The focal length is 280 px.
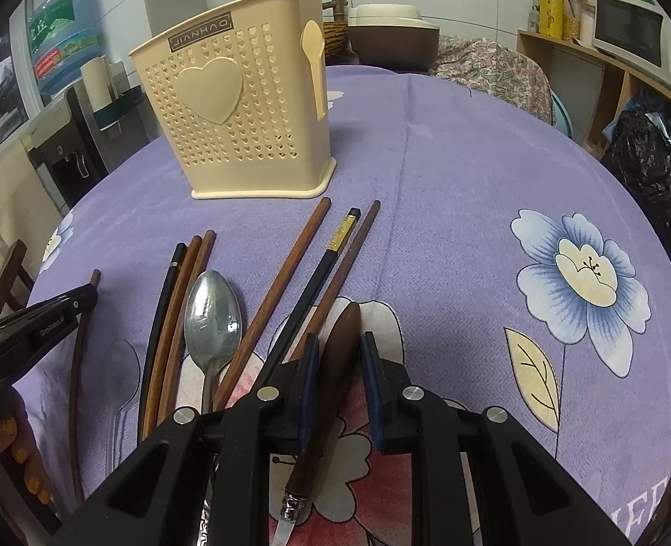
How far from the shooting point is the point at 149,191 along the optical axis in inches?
10.10

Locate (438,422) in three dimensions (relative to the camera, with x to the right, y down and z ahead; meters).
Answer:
(0.027, 0.039, 0.062)

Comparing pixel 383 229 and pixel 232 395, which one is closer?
pixel 232 395

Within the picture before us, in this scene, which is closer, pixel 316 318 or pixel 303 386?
pixel 303 386

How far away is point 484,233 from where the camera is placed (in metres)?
0.17

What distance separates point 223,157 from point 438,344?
0.646 ft

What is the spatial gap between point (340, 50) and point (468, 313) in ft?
2.73

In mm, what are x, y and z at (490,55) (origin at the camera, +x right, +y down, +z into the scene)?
(384, -541, 449)

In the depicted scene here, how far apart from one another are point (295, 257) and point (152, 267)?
0.12 meters

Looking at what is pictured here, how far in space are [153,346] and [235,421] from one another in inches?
4.17

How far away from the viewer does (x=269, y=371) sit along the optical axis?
12.4cm

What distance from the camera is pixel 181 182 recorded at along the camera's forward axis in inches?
9.97

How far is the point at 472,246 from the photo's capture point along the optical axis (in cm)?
16.1

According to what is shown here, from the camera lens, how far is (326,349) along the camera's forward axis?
0.396 feet

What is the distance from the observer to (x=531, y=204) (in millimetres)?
181

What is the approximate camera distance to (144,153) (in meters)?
0.35

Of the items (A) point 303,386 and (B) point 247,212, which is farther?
(B) point 247,212

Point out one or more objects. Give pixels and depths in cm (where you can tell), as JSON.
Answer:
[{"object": "metal spoon", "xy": [213, 313], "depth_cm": 13.4}, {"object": "microwave", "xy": [632, 25]}, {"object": "black bag", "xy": [645, 160]}, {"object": "cream perforated utensil holder", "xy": [240, 115], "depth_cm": 15.8}]
